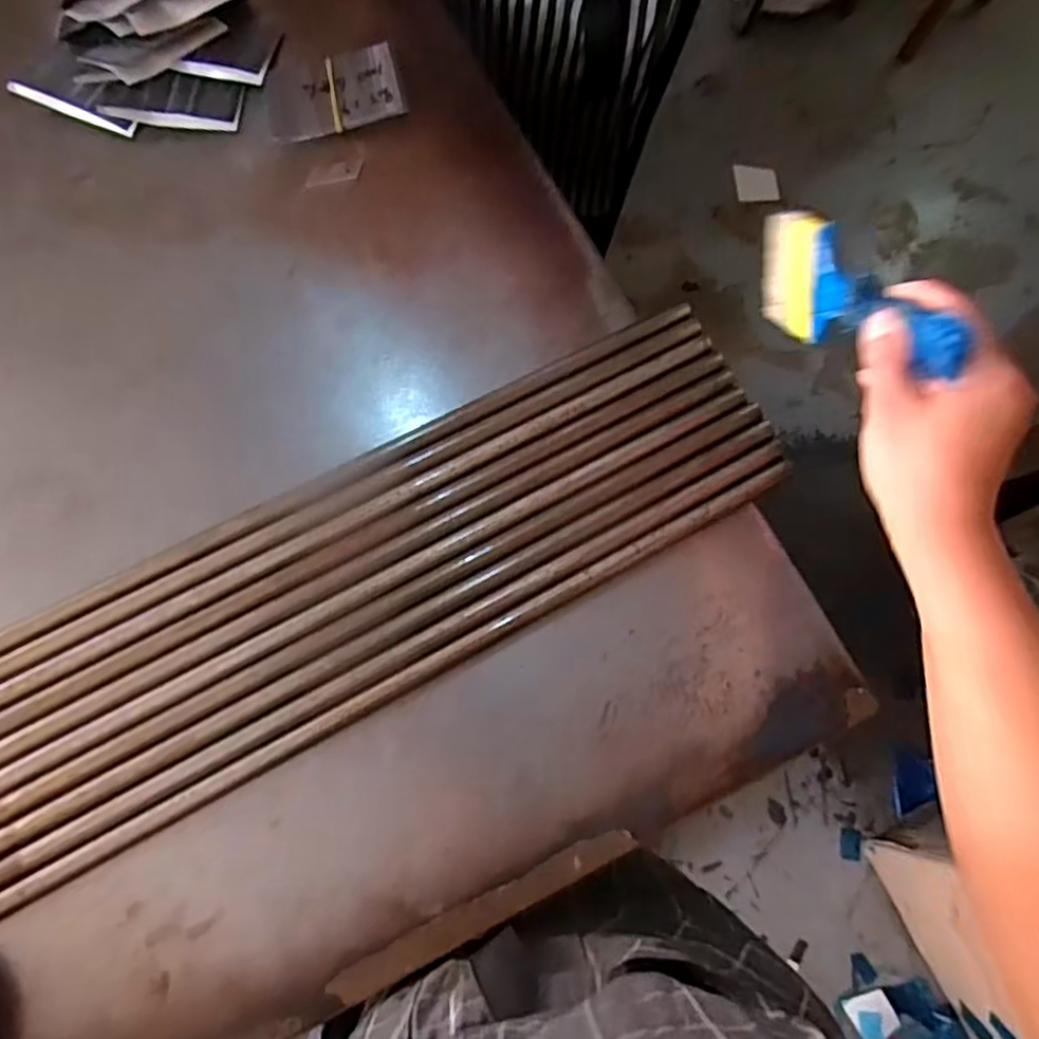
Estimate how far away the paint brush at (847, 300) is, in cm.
41.9
